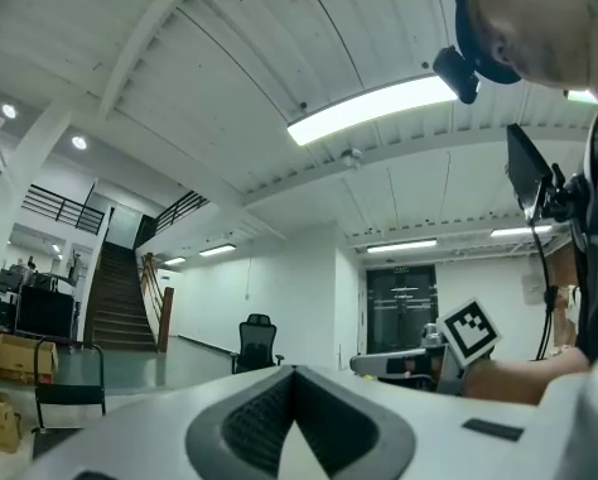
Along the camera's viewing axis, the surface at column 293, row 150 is 2.06 meters out.
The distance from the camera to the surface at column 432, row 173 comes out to 2.11 meters.
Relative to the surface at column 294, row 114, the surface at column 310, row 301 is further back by 1.37 meters.
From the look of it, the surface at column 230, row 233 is 4.02 meters from the camera.
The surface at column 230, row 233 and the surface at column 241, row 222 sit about 0.59 meters from each other.
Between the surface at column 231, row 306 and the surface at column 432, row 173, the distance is 4.33 meters.
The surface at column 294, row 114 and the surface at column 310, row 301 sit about 2.57 meters from each other.
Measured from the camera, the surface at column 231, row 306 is 3.94 meters away.
